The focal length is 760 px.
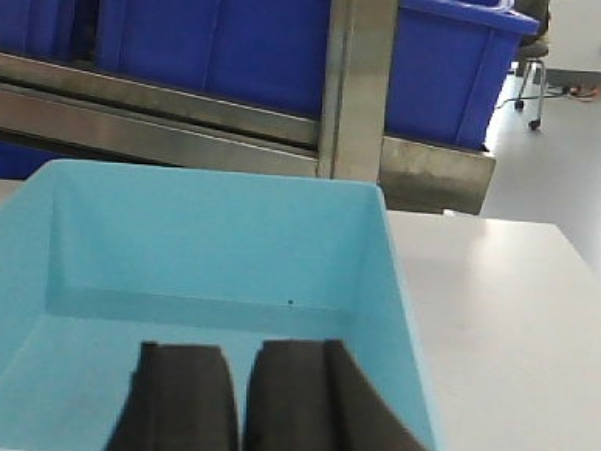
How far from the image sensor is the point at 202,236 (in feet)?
1.82

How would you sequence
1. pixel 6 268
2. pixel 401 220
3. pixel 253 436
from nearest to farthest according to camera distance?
1. pixel 253 436
2. pixel 6 268
3. pixel 401 220

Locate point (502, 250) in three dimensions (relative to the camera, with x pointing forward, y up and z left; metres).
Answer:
(0.720, -0.022, -0.184)

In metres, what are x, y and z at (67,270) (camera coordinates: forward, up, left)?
(0.558, -0.033, 0.172)

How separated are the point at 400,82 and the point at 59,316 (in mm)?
426

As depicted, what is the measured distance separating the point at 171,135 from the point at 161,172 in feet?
0.85

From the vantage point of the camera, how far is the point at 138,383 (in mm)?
100

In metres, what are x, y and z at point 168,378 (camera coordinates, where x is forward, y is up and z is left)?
(0.100, -0.020, 0.017)

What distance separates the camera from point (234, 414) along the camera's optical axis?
9.6cm

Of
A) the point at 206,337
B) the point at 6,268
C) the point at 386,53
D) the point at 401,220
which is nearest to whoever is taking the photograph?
the point at 6,268

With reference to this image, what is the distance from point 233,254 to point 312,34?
31.2 centimetres

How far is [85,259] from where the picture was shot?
55.9 centimetres

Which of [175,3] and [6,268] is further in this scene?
[175,3]

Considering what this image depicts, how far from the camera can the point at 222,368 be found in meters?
0.10

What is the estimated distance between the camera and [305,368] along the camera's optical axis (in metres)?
0.10

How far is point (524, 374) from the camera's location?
1.758 ft

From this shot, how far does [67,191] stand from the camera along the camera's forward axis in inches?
21.21

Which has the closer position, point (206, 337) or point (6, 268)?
point (6, 268)

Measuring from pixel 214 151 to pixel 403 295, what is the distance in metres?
0.42

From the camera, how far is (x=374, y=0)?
69.6 centimetres

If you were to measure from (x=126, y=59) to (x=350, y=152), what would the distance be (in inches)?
10.36

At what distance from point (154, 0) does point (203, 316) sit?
0.38m

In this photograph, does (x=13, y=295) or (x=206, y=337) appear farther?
(x=206, y=337)
